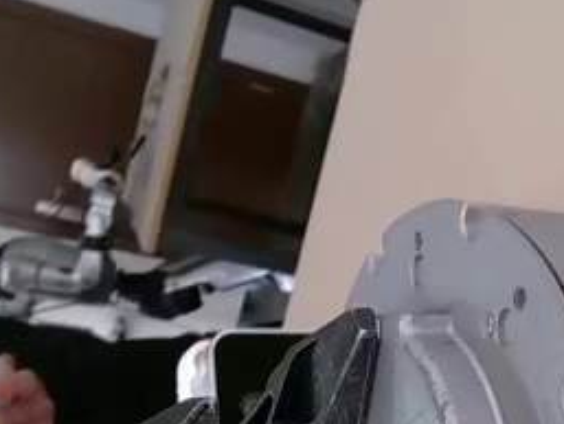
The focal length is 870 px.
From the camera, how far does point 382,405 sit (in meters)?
0.124

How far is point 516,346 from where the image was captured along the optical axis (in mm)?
100

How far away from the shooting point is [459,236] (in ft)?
0.388

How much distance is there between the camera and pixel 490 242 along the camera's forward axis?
4.31 inches

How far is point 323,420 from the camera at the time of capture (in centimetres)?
12.8

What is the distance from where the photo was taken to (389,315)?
13.2 centimetres

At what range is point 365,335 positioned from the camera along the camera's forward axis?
0.129m

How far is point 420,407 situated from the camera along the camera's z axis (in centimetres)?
11.2
